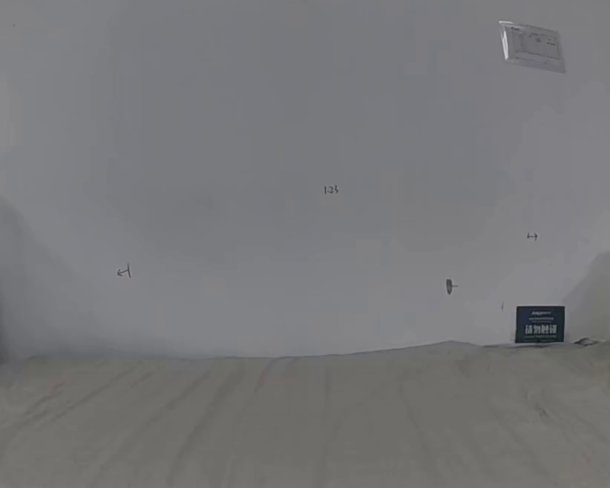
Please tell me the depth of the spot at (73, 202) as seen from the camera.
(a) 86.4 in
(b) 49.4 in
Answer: b
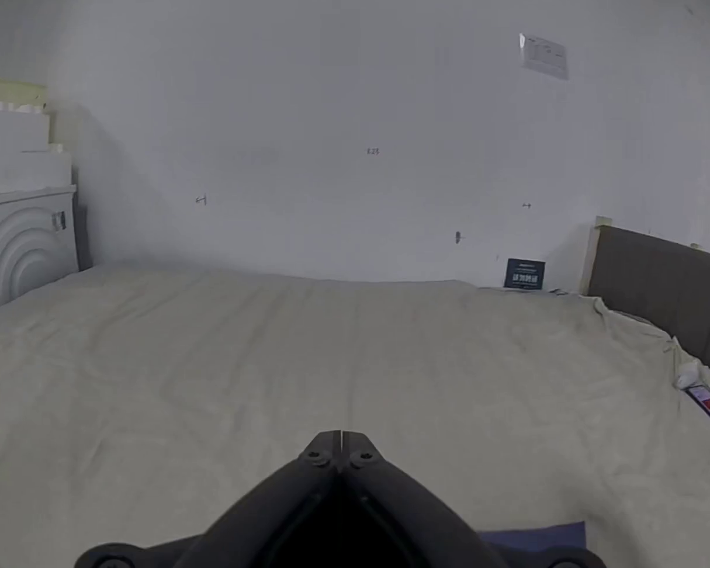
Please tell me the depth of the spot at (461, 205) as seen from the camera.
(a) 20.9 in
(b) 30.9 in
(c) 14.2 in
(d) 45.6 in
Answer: d
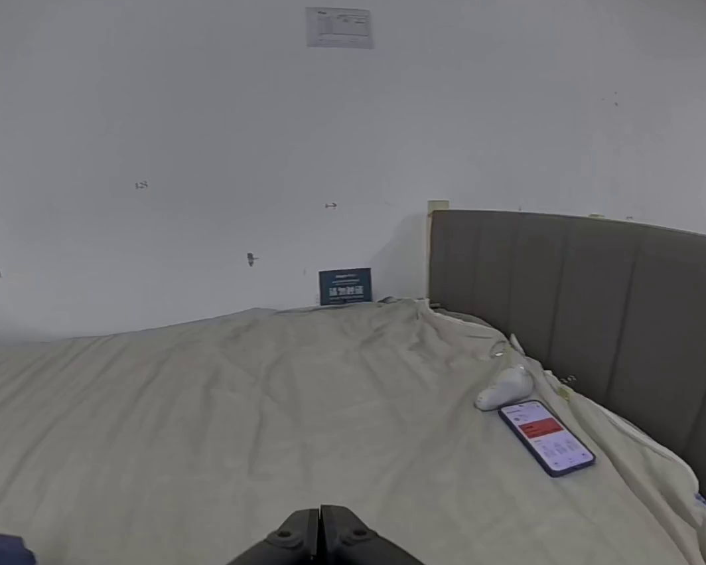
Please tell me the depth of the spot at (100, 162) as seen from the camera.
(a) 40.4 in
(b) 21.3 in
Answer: a
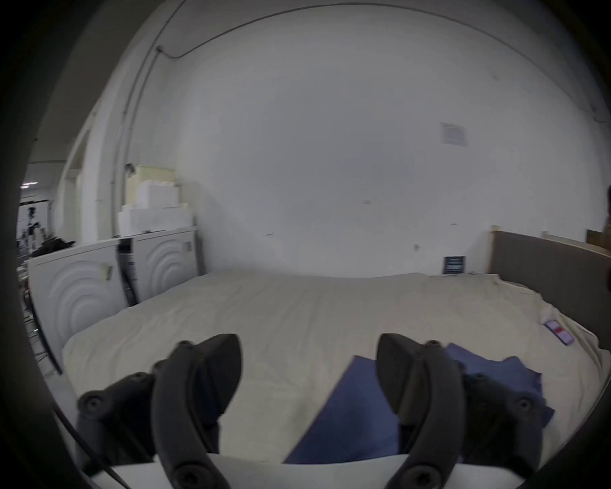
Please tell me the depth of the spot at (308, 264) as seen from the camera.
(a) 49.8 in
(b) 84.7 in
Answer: a
